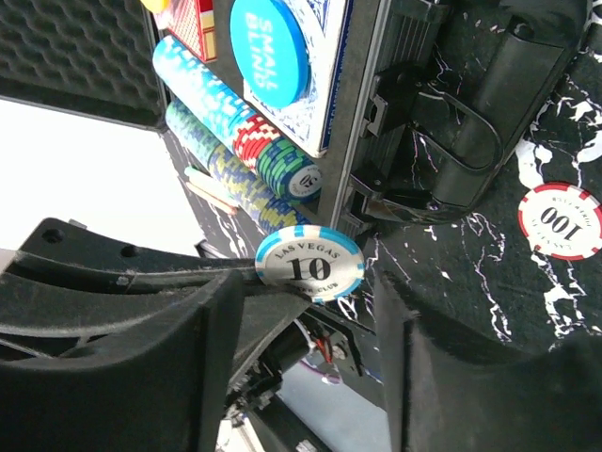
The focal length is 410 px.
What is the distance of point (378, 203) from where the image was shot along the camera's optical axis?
22.2 cm

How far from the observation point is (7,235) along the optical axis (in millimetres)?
592

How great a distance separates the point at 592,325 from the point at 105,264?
233 millimetres

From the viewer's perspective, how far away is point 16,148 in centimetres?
57.8

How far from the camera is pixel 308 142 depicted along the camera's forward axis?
217mm

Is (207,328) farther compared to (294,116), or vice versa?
(294,116)

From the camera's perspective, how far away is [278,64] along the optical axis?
0.583ft

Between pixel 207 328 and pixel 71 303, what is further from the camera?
pixel 71 303

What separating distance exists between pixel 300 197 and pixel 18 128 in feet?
1.662

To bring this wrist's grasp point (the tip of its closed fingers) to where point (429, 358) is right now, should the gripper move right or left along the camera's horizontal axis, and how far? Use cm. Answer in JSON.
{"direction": "right", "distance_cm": 3.0}

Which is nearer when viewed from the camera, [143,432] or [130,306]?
[143,432]

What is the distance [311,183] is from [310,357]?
14.95 inches

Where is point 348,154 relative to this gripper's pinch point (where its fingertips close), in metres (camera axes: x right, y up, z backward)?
(0.022, 0.055, -0.054)

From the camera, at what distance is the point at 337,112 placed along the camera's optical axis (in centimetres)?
19.7

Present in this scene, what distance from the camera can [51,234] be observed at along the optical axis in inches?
7.13

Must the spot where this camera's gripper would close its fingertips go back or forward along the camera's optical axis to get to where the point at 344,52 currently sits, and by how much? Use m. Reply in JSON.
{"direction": "forward", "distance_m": 0.024}

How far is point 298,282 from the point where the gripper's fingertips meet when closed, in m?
0.007

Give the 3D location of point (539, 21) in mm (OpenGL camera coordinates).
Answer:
(82, 70, -134)

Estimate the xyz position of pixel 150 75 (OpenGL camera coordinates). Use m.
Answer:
(-0.135, 0.135, -0.377)

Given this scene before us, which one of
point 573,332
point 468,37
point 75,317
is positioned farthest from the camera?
point 573,332

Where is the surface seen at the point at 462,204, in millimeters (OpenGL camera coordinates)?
(84, 11, -206)

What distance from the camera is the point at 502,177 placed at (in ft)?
0.654

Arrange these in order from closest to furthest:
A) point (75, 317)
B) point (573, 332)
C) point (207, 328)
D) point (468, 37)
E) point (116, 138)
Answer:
point (207, 328)
point (75, 317)
point (468, 37)
point (573, 332)
point (116, 138)

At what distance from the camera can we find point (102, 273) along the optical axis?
0.171 m

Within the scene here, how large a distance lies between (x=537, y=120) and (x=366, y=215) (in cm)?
9.8

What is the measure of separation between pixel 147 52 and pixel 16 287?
0.863 ft

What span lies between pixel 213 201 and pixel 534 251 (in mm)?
431
